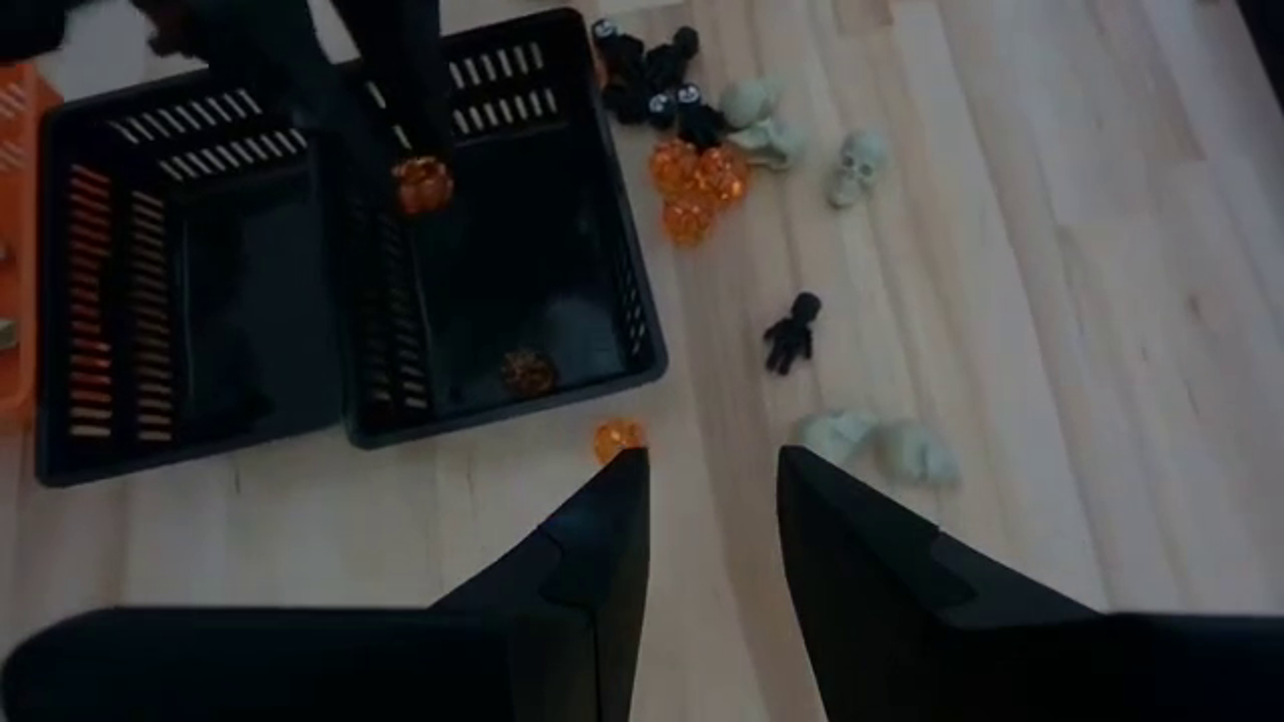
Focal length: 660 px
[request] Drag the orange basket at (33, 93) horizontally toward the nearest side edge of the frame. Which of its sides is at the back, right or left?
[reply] Right
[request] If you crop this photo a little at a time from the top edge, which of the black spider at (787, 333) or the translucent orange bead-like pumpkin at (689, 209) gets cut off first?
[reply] The translucent orange bead-like pumpkin
